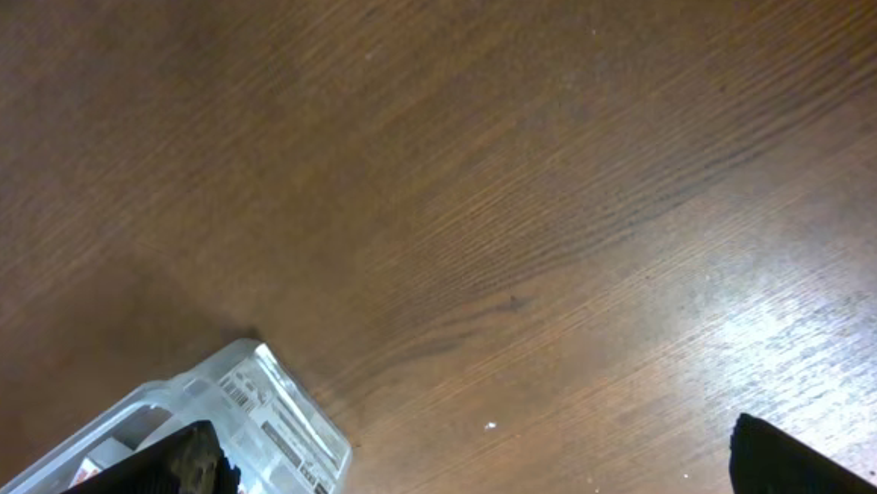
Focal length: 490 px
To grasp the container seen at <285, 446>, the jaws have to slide left.
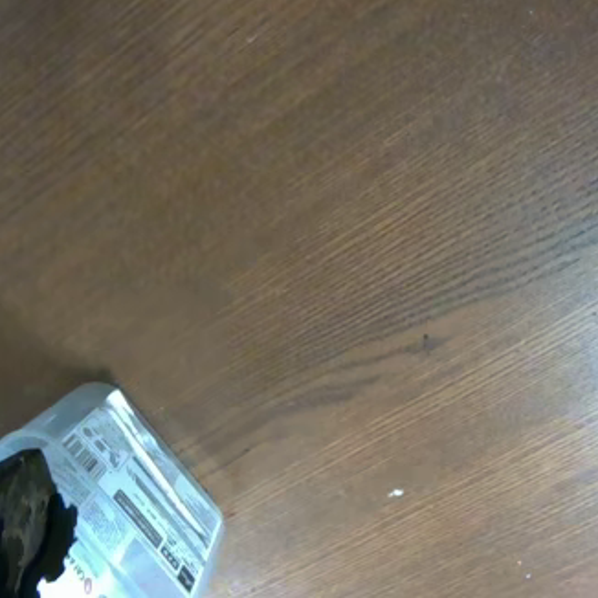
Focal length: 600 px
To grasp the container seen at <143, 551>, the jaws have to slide left.
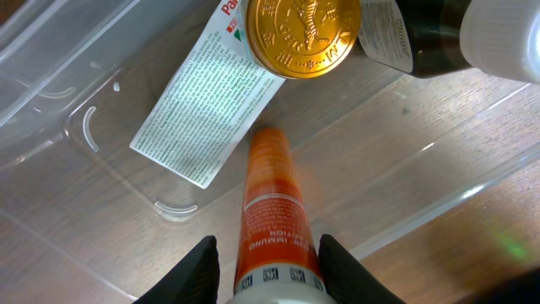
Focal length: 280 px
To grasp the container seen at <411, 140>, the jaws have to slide right.
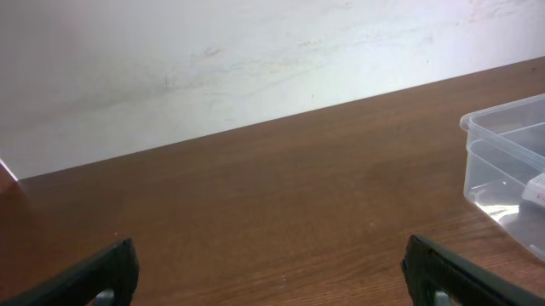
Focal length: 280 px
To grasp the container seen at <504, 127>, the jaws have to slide right.
